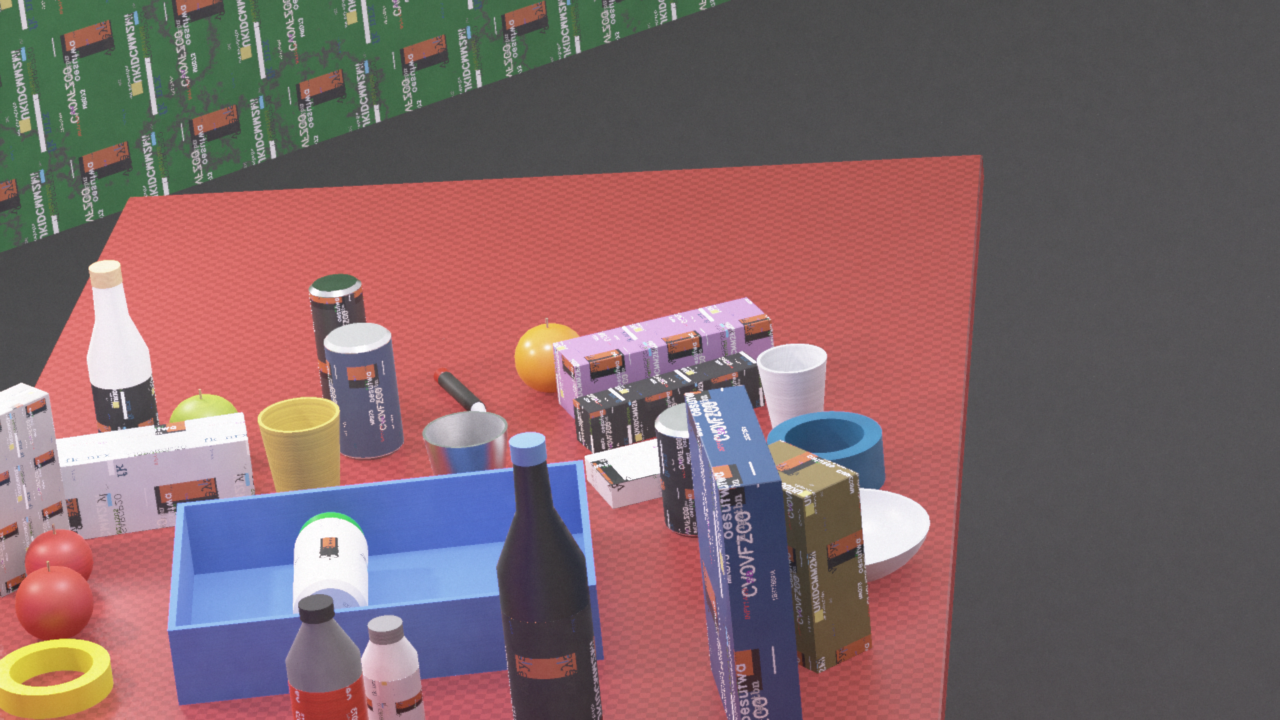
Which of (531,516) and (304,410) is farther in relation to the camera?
(304,410)

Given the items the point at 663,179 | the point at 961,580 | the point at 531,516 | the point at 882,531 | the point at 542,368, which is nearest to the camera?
the point at 531,516

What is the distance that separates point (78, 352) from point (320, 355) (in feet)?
1.145

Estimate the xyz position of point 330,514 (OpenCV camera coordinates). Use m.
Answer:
(-0.286, 0.143, 4.363)

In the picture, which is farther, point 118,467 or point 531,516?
point 118,467

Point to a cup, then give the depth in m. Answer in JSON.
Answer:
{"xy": [793, 380], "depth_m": 4.539}

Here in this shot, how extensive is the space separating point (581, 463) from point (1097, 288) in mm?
2324

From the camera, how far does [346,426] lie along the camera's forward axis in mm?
4611

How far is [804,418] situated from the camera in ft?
14.784

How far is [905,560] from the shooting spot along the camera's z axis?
13.973 feet

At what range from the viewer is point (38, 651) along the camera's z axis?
13.981 feet

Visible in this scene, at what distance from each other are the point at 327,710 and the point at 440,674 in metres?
0.235

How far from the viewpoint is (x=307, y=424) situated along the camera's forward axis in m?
4.516

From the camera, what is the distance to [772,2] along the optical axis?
25.580 feet

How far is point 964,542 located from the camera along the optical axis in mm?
5922

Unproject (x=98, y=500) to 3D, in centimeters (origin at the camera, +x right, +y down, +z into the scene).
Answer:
(-51.7, 13.4, 450.5)

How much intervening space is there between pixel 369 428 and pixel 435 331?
312mm

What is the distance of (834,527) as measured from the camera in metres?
4.098
